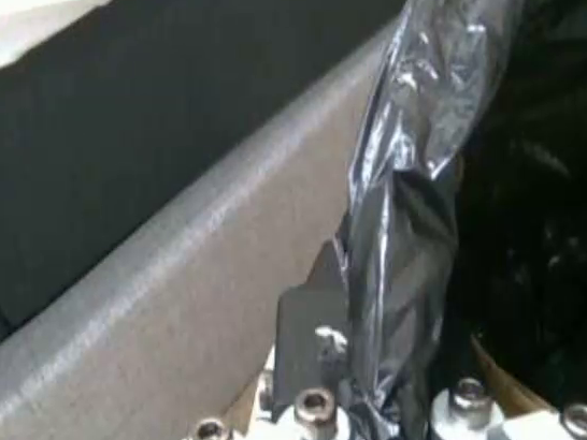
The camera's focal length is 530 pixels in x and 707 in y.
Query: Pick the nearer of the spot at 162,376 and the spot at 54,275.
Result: The spot at 54,275, I think.
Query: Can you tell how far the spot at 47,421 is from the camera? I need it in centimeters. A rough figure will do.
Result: 36 cm from the camera.
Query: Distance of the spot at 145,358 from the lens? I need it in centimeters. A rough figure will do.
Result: Maybe 40 cm.
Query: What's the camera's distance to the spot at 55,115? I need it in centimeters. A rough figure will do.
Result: 33 cm.
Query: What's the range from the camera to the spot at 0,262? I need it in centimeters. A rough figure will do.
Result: The spot at 0,262 sits about 33 cm away.
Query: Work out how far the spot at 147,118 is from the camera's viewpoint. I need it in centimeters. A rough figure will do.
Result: 37 cm, roughly.
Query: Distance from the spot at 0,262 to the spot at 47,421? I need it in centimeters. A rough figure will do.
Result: approx 9 cm
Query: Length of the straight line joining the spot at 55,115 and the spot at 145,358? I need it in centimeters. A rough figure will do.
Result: Somewhere around 15 cm.
